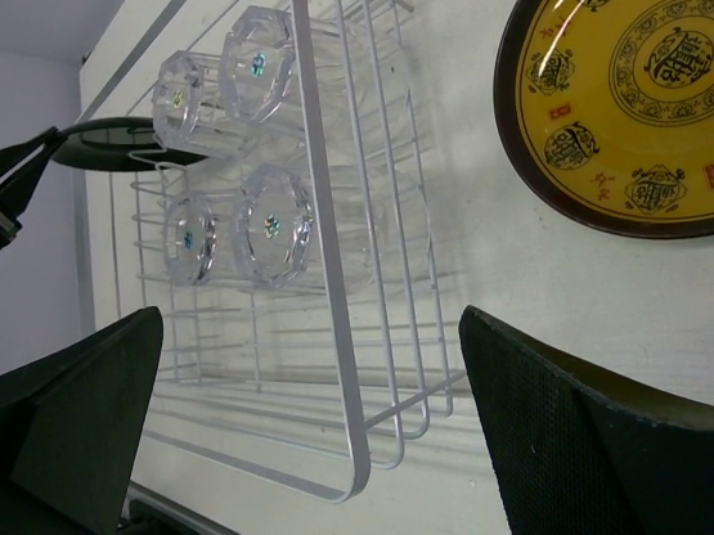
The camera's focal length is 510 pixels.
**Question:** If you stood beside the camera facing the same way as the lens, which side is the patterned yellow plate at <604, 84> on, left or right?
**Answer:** right

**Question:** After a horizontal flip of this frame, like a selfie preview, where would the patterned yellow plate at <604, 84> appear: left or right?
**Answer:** left

